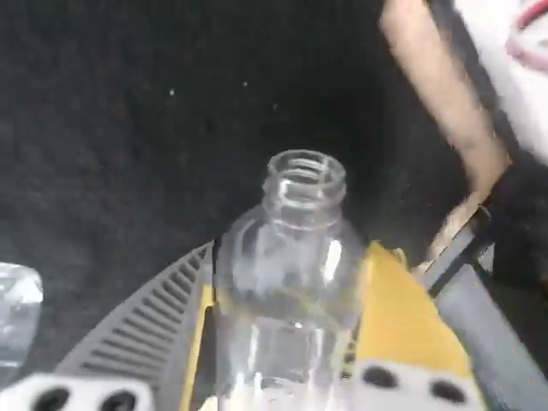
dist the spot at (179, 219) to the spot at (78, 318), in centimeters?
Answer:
6.6 centimeters
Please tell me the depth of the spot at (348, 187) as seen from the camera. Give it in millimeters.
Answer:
122 millimeters
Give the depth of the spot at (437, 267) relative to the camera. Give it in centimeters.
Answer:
14.0 centimeters
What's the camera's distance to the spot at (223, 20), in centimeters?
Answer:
9.7 centimeters
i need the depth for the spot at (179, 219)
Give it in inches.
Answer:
5.1 inches
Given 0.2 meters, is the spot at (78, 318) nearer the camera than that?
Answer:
yes
